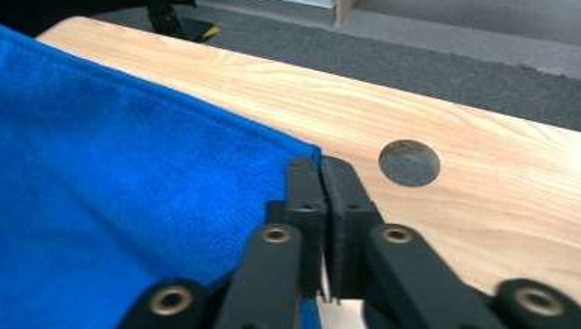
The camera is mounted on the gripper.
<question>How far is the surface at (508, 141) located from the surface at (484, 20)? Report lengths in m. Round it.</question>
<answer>1.35m.</answer>
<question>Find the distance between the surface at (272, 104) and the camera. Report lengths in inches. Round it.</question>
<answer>13in.</answer>
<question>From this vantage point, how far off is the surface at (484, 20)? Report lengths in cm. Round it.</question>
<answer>134cm.</answer>
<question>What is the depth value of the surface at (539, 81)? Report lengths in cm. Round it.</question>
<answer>110cm.</answer>
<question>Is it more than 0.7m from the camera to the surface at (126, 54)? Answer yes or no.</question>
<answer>No.</answer>
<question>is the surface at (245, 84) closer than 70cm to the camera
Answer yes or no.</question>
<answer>Yes.</answer>
